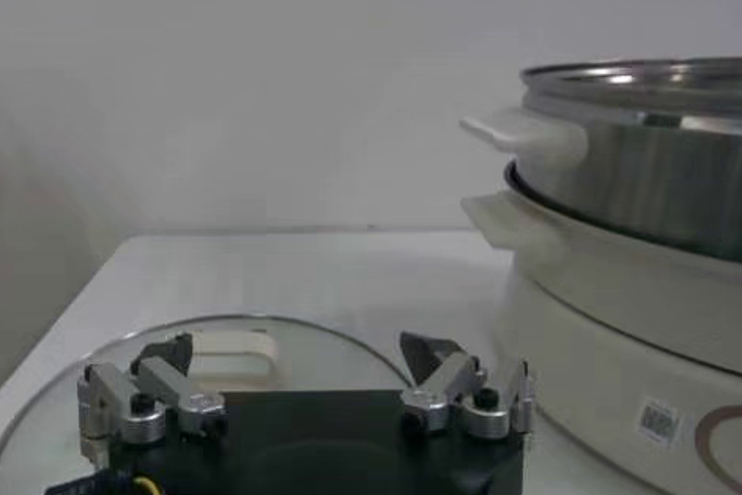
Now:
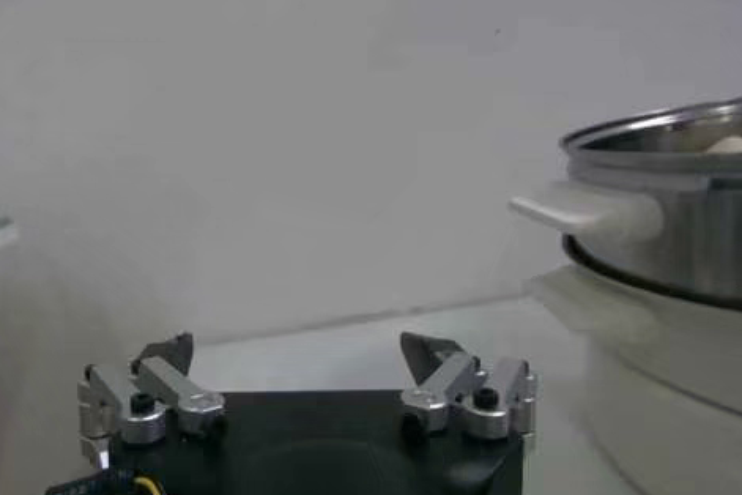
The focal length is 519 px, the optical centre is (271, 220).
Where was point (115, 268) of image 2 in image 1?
[83, 147]
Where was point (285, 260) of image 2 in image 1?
[252, 163]
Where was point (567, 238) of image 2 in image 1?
[511, 166]
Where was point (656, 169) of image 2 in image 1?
[594, 100]
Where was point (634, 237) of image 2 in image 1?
[558, 162]
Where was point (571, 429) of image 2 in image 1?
[481, 343]
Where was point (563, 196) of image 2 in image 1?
[508, 119]
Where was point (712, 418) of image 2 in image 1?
[590, 332]
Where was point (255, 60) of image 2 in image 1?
out of view
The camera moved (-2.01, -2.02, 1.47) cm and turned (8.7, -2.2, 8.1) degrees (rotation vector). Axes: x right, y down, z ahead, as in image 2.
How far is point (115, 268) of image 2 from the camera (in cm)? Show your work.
Same point in image 1: (83, 147)
Lens distortion: small
Corrected for the turn = (83, 147) rotated by (-8.7, 2.2, -8.1) degrees = (104, 252)
Disparity in y = 252 - 268 = -16 px
Pixels from centre = 252 - 220 = 32 px
Depth = (focal length · move down - pixels from centre · move ahead) / disparity = (519 · (-2.02) - 32 · 1.47) / (-16) = (-1048.38 - 47.04) / (-16) = -1095.42 / (-16) = 68.5 cm
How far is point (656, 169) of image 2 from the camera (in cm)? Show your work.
Same point in image 1: (594, 100)
Lens distortion: small
Corrected for the turn = (594, 100) rotated by (-8.7, 2.2, -8.1) degrees = (597, 134)
Disparity in x = 597 - 656 = -59 px
Pixels from centre = 597 - 271 = 326 px
Depth = (focal length · move right - pixels from centre · move ahead) / disparity = (519 · (-2.01) - 326 · 1.47) / (-59) = (-1043.19 - 479.22) / (-59) = -1522.41 / (-59) = 25.8 cm
